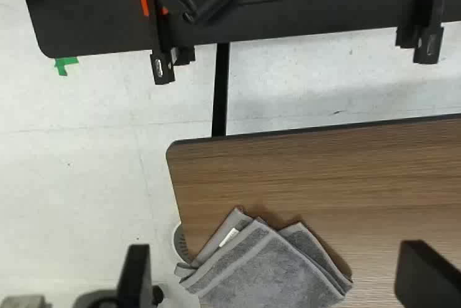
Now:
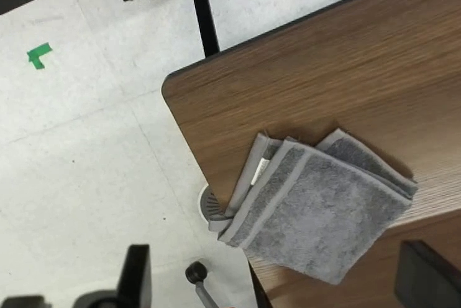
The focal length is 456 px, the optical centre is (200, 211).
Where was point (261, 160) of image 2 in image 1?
[232, 230]
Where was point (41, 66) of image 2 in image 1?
[64, 73]
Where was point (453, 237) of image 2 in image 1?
out of view
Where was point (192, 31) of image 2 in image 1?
[208, 83]
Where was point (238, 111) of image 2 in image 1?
[223, 185]
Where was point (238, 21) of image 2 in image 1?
[251, 86]
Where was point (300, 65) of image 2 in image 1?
[281, 166]
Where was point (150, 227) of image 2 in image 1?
[122, 242]
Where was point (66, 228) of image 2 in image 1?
[44, 222]
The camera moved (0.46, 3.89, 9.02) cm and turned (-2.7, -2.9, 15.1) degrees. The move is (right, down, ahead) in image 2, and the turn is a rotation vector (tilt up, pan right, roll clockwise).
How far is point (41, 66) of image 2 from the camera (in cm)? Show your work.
Match in image 1: (64, 73)
Lens distortion: small
Without the rotation = (64, 73) rotated by (2.7, 2.9, -15.1) degrees = (53, 89)
Shift in y = 89 − 66 = 23 px
Pixels from centre = 89 − 211 = -122 px
Depth = (focal length × move down − pixels from centre × move ahead) ÷ shift = (456 × 3.89 − (-122) × 9.02) ÷ 23 = (1773.84 − (-1100.44)) ÷ 23 = 2874.28 ÷ 23 = 125.0 cm
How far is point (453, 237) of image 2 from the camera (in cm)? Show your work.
Match in image 1: out of view, so can't triangulate
Depth ≈ 57.7 cm
